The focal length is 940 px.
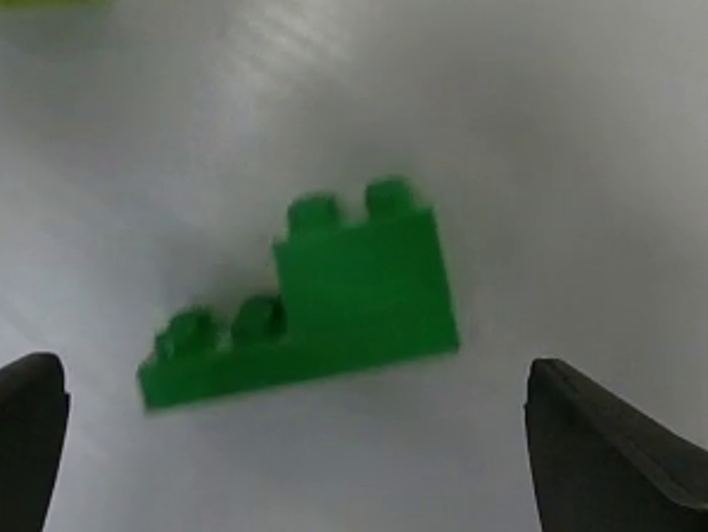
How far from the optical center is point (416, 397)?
213 millimetres

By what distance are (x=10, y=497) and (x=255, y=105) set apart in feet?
0.340

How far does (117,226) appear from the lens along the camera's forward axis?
0.678 feet

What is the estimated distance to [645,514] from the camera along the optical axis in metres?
0.096

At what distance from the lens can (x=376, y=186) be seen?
0.193 meters

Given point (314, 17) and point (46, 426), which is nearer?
point (46, 426)

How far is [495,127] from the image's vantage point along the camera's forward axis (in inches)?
7.95

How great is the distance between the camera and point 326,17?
0.650 feet

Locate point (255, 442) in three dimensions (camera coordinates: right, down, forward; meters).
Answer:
(-0.023, 0.041, 0.216)

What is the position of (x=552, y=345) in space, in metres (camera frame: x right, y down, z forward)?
(0.044, 0.018, 0.211)

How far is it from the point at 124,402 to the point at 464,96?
10.3 centimetres

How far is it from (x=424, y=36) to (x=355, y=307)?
62mm

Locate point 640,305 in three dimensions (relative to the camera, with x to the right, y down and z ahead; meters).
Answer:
(0.063, 0.009, 0.209)

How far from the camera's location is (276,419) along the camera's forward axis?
8.44 inches

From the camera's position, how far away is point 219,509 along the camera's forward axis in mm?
219

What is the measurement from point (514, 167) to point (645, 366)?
0.054 m

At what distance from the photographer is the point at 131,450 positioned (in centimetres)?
21.6

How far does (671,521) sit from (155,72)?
0.149 metres

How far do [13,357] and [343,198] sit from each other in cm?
8.4

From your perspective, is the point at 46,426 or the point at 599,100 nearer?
the point at 46,426
